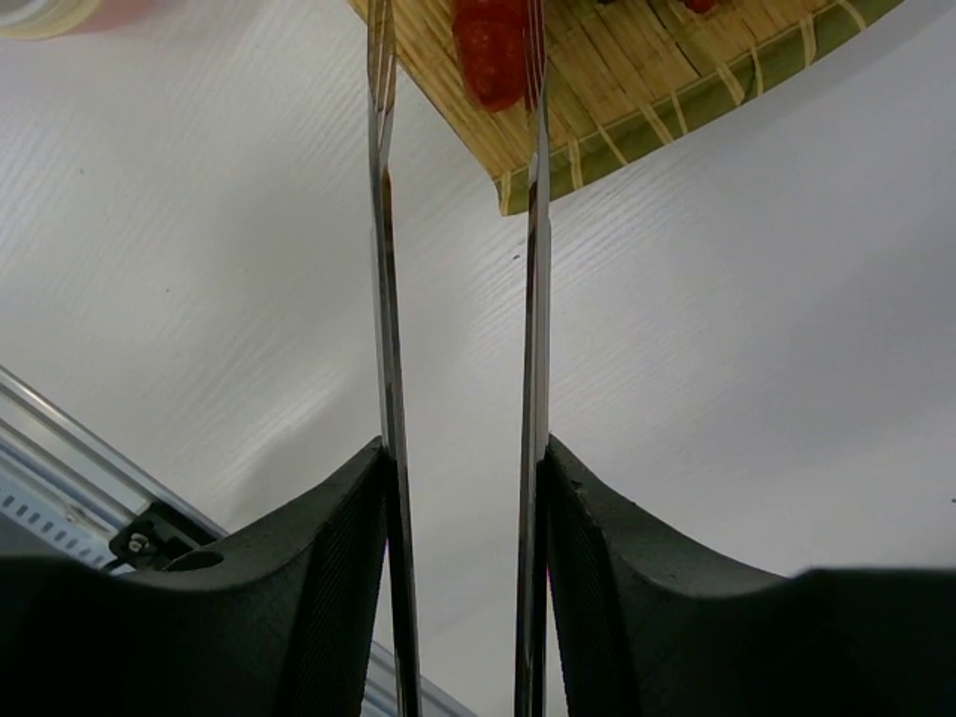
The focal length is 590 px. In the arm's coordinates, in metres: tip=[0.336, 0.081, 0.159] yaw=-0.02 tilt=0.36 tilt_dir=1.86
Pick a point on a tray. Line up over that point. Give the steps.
Tray: at (629, 90)
Where the gripper would land: (502, 249)
Error right in the picture ≈ 0.045 m
Error up in the picture ≈ 0.072 m
Picture right, in the arm's axes = (cos(yaw), sin(yaw)) = (cos(-0.02), sin(-0.02)) = (1.000, -0.020)
Picture up, in the arm's axes = (-sin(yaw), cos(yaw)) = (0.020, 1.000)
Move = error right · picture right + error up · picture up = 0.045 · (1.000, -0.020) + 0.072 · (0.020, 1.000) = (0.046, 0.071) m
New position = tip + move = (0.336, 0.081) + (0.046, 0.071) = (0.382, 0.152) m
Distance to move = √(0.046² + 0.071²) = 0.085 m
Already lined up (within 0.02 m)? 0.085 ≥ 0.02, so no
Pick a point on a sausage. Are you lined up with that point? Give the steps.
Sausage: at (490, 53)
Where the gripper would land: (502, 249)
Error right in the picture ≈ -0.004 m
Error up in the picture ≈ 0.084 m
Picture right, in the arm's axes = (cos(yaw), sin(yaw)) = (cos(-0.02), sin(-0.02)) = (1.000, -0.020)
Picture up, in the arm's axes = (-sin(yaw), cos(yaw)) = (0.020, 1.000)
Move = error right · picture right + error up · picture up = -0.004 · (1.000, -0.020) + 0.084 · (0.020, 1.000) = (-0.002, 0.084) m
New position = tip + move = (0.336, 0.081) + (-0.002, 0.084) = (0.334, 0.165) m
Distance to move = √((-0.002)² + 0.084²) = 0.084 m
Lined up (within 0.02 m)? 0.084 ≥ 0.02, so no
